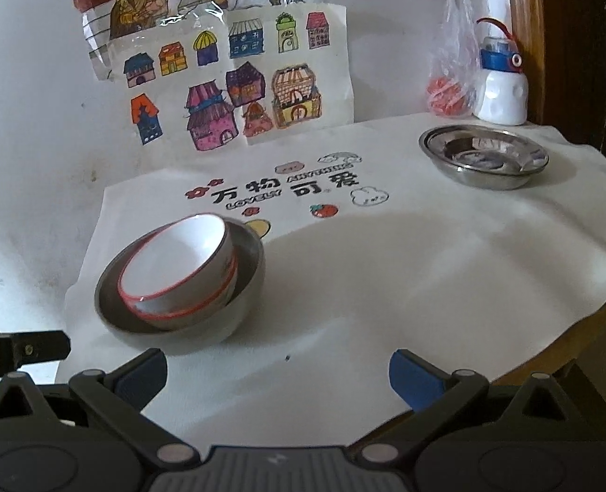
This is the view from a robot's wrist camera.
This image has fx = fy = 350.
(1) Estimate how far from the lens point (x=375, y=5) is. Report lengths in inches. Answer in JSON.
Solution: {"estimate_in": 19.6}
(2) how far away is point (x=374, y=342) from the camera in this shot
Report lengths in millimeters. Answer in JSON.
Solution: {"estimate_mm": 227}
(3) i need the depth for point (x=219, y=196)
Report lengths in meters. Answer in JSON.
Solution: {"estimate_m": 0.434}
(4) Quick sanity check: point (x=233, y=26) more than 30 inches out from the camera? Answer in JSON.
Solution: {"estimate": false}
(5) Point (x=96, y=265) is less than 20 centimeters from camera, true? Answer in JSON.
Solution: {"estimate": false}
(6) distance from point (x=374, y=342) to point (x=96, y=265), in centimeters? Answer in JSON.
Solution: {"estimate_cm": 31.3}
